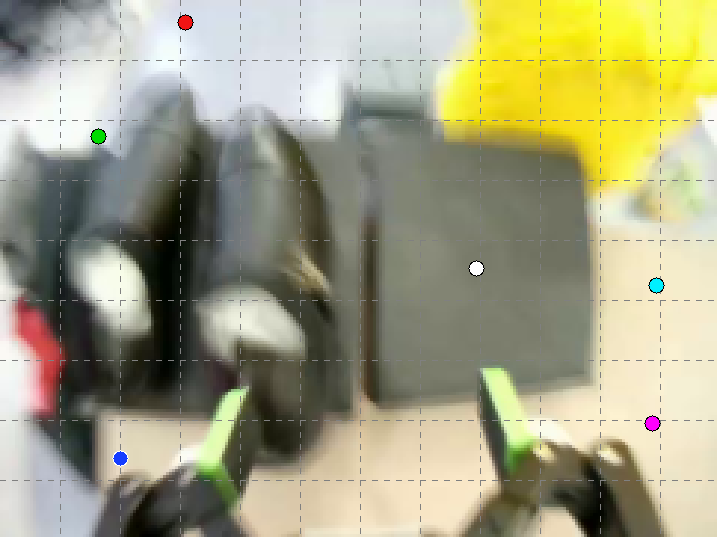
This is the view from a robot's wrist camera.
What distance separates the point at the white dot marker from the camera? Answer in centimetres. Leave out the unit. 33.9
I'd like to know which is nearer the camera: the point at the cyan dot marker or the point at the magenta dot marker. point at the magenta dot marker
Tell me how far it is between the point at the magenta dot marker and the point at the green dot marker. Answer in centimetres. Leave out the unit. 205.2
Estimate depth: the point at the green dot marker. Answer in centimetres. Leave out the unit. 148.0
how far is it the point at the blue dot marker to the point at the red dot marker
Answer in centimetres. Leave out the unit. 213.1
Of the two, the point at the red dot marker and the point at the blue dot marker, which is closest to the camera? point at the blue dot marker
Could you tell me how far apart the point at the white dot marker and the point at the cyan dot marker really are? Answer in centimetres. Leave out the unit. 33.5
